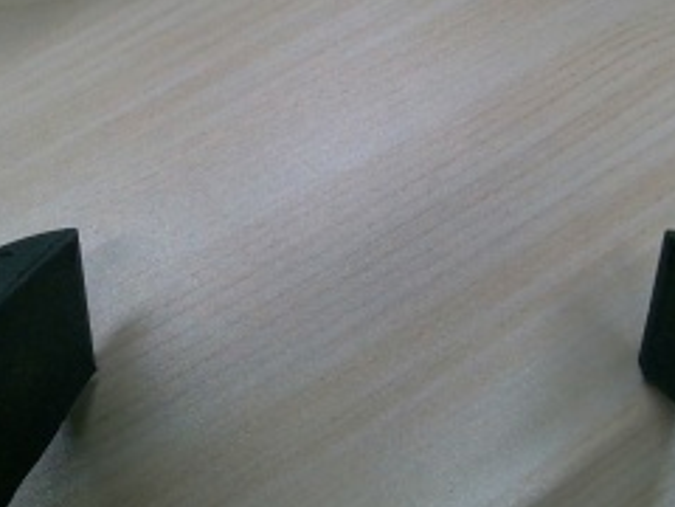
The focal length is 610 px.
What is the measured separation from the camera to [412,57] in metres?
0.161

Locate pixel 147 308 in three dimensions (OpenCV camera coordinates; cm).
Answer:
(-4.3, 1.2, 13.5)

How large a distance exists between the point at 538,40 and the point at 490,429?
0.103 metres

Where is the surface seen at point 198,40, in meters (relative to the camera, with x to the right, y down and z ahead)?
(-0.037, -0.057, 0.160)

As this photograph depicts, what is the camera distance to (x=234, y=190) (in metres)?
0.148

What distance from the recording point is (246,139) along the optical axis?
0.506 ft

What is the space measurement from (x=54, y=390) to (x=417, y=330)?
7.5 cm

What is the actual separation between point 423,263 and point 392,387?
0.030m

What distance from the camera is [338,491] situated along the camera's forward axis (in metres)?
0.122

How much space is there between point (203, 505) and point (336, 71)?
0.107 meters

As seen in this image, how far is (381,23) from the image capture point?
16.5cm

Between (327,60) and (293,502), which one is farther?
(327,60)

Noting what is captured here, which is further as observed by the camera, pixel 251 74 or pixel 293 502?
pixel 251 74

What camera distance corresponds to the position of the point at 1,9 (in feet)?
0.542

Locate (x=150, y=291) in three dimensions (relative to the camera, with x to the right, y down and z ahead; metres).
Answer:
(-0.042, 0.009, 0.137)

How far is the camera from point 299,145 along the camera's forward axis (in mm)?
154

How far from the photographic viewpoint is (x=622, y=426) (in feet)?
0.421

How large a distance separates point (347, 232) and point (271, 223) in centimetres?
1.8

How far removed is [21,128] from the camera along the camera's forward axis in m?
0.147

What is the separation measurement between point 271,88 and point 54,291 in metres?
0.087
